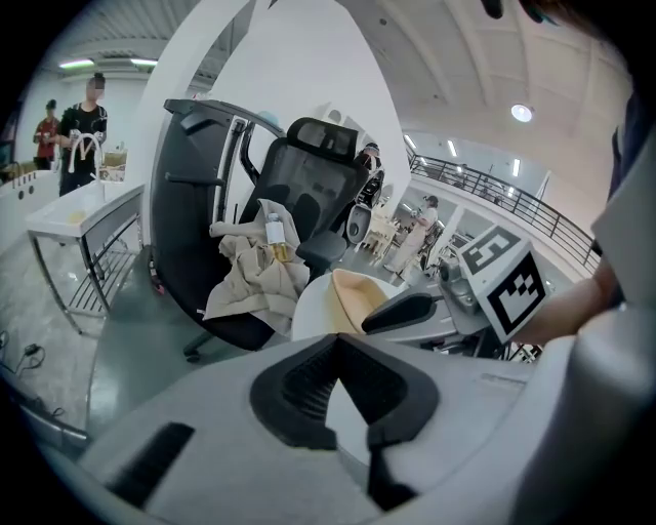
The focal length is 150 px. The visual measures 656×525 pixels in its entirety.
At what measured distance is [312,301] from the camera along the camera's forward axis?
0.278 m

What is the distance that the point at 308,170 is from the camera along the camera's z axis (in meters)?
0.680

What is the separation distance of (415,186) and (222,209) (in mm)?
5947

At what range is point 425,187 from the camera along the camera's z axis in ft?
14.814

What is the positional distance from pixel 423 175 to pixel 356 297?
6.498m

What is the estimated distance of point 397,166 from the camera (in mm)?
2887

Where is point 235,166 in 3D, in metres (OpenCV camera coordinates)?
(-0.477, -0.472, 0.630)

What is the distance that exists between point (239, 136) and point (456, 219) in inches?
213.38

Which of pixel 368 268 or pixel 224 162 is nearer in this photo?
pixel 224 162

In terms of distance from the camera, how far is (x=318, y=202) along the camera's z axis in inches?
27.06

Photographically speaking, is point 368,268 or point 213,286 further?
point 368,268

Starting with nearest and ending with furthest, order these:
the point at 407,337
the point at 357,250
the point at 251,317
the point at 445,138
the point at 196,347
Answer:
the point at 407,337
the point at 251,317
the point at 196,347
the point at 357,250
the point at 445,138

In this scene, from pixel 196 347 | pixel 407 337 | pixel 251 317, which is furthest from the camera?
pixel 196 347

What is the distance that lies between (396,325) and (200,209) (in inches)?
31.27

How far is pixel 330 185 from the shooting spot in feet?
2.214

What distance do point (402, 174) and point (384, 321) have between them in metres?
3.904

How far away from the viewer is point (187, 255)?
48.0 centimetres

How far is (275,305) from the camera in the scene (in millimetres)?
430

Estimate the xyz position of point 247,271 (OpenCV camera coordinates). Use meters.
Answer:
(-0.257, 0.031, 0.442)

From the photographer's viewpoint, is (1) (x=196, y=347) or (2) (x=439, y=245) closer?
(1) (x=196, y=347)

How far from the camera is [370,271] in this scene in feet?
8.601

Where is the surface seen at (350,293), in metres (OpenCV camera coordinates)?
(0.041, 0.071, 0.332)

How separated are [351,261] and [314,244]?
224.3 cm
